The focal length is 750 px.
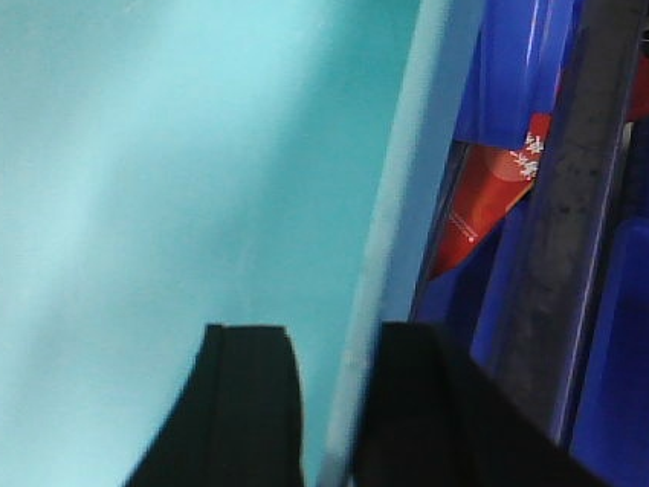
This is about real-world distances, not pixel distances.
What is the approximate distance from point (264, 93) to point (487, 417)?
14.4 centimetres

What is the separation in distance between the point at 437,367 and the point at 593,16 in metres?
0.397

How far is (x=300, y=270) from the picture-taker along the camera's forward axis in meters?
0.213

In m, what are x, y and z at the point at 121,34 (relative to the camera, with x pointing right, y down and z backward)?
(-0.061, -0.063, -0.223)

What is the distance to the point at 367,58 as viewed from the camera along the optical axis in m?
0.217

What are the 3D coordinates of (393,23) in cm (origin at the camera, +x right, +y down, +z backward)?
(2.1, -6.6, -22.2)

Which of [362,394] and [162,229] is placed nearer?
[362,394]

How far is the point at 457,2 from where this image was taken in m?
0.138

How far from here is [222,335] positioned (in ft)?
0.354

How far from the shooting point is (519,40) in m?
0.346

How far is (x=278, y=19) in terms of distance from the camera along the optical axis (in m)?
0.218

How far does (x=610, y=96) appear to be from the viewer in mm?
425

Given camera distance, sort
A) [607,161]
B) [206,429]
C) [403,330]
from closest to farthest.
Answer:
[206,429]
[403,330]
[607,161]

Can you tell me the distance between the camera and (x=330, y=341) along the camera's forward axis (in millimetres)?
217

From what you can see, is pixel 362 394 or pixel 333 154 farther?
pixel 333 154

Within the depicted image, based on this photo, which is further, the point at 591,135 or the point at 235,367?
the point at 591,135

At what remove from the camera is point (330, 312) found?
0.216 metres

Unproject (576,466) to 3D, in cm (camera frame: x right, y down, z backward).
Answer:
(2.6, 2.3, -8.2)

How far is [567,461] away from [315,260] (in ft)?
0.447

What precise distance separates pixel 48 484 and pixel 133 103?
0.109 meters

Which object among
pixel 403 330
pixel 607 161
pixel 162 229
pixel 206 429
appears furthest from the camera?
pixel 607 161

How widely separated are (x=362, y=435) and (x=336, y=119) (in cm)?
13.3

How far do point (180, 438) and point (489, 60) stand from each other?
1.032 ft
